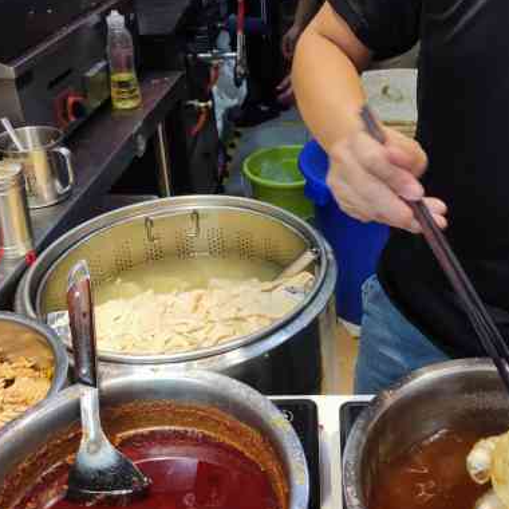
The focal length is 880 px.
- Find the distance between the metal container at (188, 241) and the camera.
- 1.60 metres
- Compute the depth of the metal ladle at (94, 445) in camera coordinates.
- 0.89 metres
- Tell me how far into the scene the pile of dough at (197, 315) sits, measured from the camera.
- 1.49 metres
